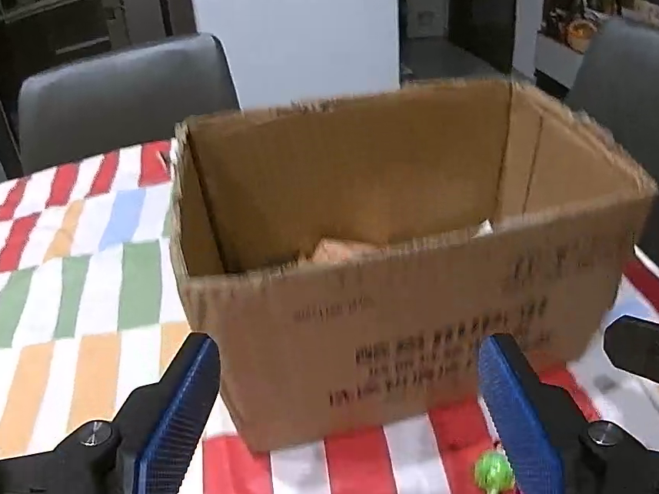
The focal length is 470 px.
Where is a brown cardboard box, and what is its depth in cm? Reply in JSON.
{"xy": [400, 279], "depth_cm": 18.5}
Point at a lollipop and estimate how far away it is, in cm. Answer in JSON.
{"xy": [489, 473], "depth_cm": 22.1}
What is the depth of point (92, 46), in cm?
280.4
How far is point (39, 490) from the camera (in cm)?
6.2
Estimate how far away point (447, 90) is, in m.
0.304
